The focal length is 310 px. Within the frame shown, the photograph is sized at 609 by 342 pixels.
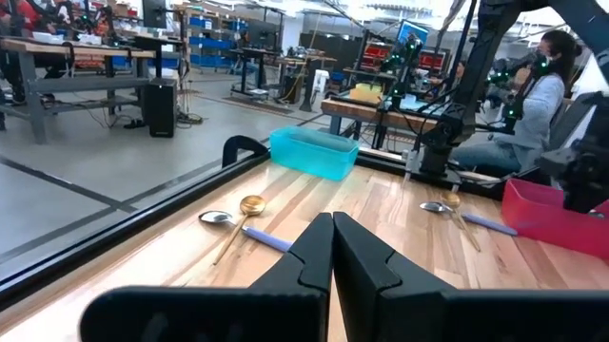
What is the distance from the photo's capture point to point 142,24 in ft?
12.55

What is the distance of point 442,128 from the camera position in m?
0.69

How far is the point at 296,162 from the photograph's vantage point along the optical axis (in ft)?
2.22

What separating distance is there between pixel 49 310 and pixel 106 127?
3744 mm

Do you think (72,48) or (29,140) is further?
(29,140)

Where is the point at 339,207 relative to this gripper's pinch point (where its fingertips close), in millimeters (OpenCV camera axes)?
(47, 41, 433)

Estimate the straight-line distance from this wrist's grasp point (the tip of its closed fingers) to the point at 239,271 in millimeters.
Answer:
274

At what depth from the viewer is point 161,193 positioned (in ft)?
7.29

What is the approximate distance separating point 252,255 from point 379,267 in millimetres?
338

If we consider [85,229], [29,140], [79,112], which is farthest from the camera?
[79,112]

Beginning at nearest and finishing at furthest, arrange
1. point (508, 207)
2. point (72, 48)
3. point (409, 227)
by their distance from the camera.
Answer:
point (409, 227) < point (508, 207) < point (72, 48)

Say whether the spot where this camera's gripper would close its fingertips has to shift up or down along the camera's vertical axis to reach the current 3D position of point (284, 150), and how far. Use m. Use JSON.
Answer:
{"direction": "up", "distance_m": 0.070}

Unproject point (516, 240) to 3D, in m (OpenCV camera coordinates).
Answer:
(0.355, 0.114, 0.517)

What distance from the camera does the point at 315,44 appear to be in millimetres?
5018

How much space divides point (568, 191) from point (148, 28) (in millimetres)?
4577

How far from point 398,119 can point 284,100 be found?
406.5cm

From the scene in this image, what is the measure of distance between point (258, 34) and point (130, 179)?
142.11 inches

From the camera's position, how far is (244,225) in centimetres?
42.8

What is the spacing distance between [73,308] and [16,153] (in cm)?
308.8

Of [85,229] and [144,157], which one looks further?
[144,157]

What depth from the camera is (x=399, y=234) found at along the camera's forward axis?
1.593 feet

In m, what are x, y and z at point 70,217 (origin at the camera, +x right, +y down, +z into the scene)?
(-1.390, 0.257, 1.800)

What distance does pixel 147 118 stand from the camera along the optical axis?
3.29 metres

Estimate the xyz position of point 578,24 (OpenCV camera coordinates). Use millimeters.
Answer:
(442, -243, 497)

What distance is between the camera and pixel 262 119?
4682 mm

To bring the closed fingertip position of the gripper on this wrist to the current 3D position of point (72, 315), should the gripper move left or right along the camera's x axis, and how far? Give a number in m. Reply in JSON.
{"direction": "left", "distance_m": 0.214}

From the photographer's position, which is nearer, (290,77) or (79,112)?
(79,112)
